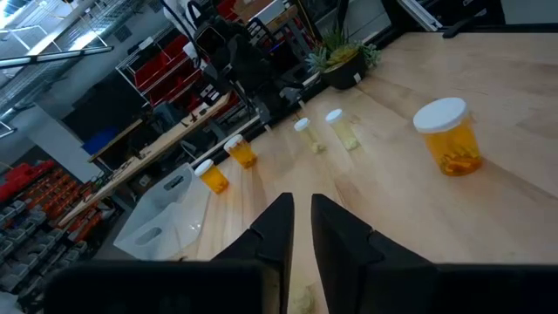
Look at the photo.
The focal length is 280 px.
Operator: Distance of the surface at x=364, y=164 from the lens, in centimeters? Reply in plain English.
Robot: From the viewpoint of this photo, the surface at x=364, y=164 is 38.3 cm away.
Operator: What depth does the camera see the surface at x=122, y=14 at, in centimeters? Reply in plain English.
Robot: The surface at x=122, y=14 sits 423.4 cm from the camera.
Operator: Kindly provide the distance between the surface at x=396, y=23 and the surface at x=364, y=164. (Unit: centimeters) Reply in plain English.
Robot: distance from the surface at x=396, y=23 to the surface at x=364, y=164 is roughly 48.5 cm
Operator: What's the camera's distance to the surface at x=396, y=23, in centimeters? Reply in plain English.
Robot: The camera is separated from the surface at x=396, y=23 by 68.4 cm.
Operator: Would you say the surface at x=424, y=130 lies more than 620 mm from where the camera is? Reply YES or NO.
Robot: NO
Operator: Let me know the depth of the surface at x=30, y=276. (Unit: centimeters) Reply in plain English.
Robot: The distance from the camera to the surface at x=30, y=276 is 314.2 cm.
